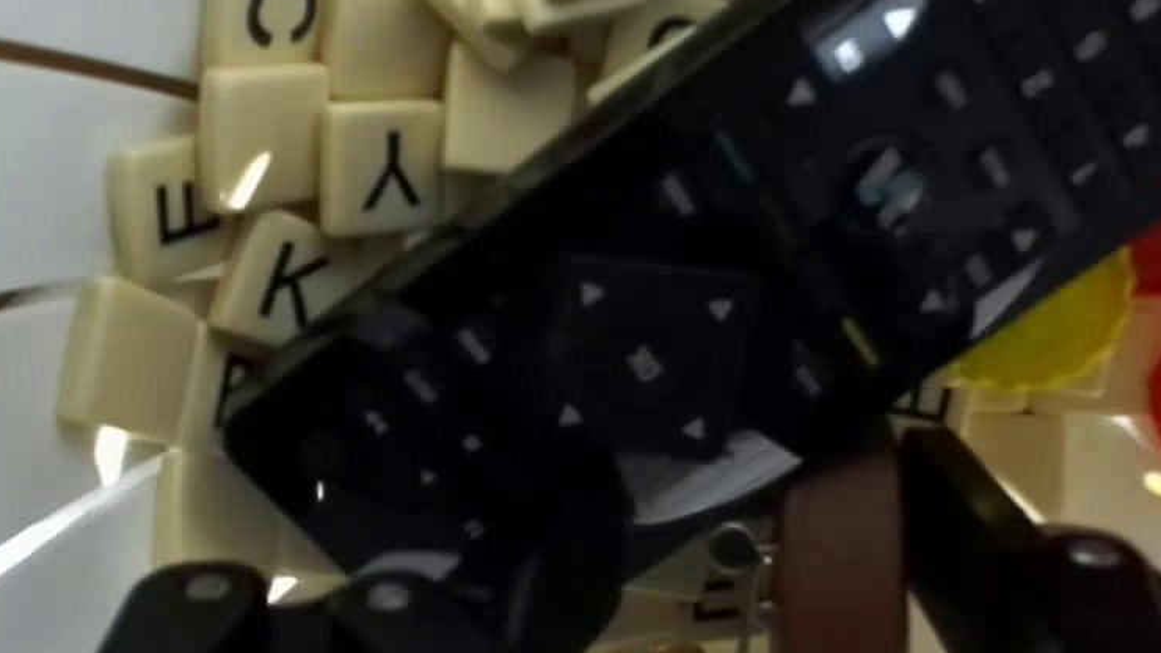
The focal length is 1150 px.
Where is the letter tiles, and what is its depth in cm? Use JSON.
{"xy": [385, 13], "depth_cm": 15.7}
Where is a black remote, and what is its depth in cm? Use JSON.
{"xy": [830, 164], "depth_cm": 14.0}
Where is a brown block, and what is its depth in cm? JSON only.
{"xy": [844, 619], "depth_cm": 14.8}
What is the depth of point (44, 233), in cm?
14.5
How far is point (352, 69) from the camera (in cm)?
15.9
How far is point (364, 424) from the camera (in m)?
0.146
